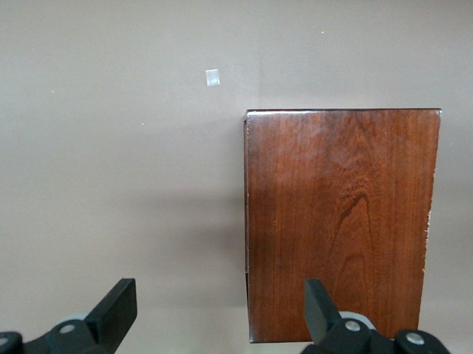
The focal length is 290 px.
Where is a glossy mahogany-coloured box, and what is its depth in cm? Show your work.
Position in the image: (338, 181)
Opposite edges: (245, 226), (427, 224)
Apparent size = sqrt((427 - 245)^2 + (226 - 224)^2) = 182 px
Actual size: about 25.8 cm
Distance from the camera = focal length * actual size / apparent size = 290 * 25.8 / 182 = 41.1 cm
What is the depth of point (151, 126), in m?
0.573
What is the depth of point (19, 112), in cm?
56.3
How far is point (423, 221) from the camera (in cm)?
39.9
